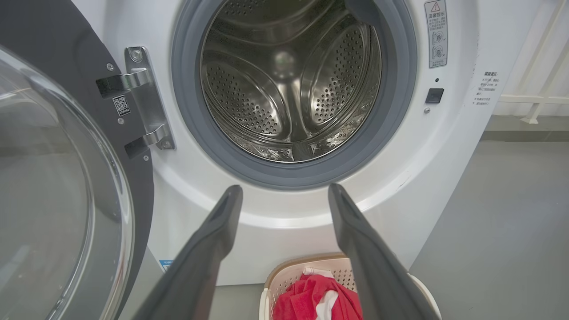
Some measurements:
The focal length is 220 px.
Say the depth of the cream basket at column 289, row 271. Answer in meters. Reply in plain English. 0.431 metres or so.
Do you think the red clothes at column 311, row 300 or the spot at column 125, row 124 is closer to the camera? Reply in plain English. Pretty sure it's the spot at column 125, row 124.
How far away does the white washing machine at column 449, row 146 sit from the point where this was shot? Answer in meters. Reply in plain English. It's roughly 0.330 metres from the lens.
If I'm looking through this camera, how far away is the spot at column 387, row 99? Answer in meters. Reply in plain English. The camera is 0.316 metres from the spot at column 387, row 99.
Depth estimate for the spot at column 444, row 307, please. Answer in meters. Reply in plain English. Somewhere near 0.467 metres.
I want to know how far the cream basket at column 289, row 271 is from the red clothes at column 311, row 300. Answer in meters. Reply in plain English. Somewhere around 0.098 metres.
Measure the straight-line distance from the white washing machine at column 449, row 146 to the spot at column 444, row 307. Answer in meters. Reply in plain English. I get 0.395 metres.
